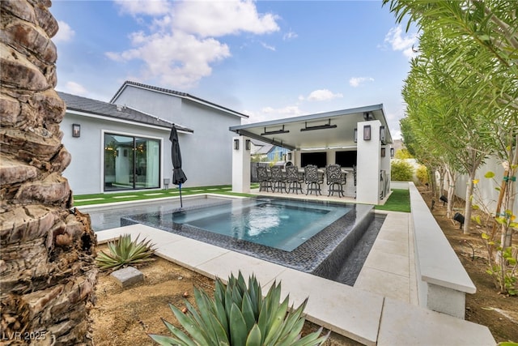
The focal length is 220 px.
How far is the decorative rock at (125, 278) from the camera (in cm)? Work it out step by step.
Edges: (114, 281), (141, 272)
Physical size ≈ 33.3 cm
Apparent size = √((141 - 114)² + (281 - 272)²) = 28 px
Depth = focal length × physical size / apparent size = 220 × 33.3 / 28 = 261.6 cm
